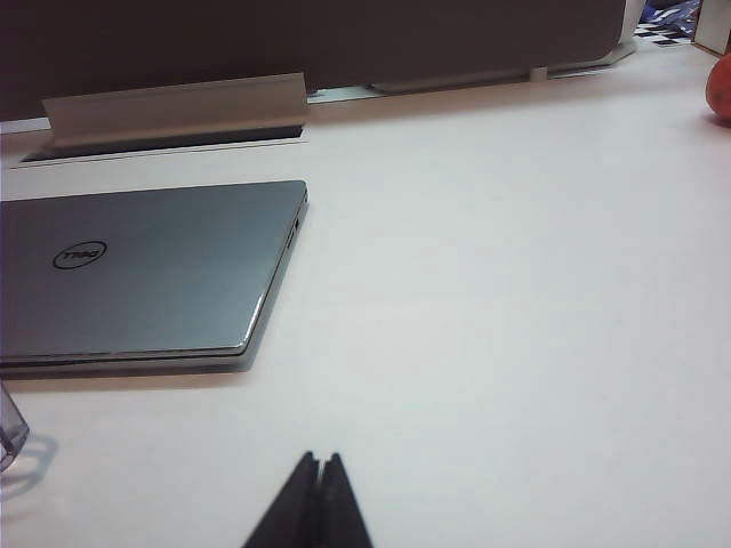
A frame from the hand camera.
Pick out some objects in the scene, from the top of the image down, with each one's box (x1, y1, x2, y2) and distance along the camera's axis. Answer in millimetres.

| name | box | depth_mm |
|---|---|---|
| black monitor | [0, 0, 625, 120] | 700 |
| gray laptop | [0, 182, 307, 378] | 365 |
| clear glass | [0, 381, 30, 472] | 240 |

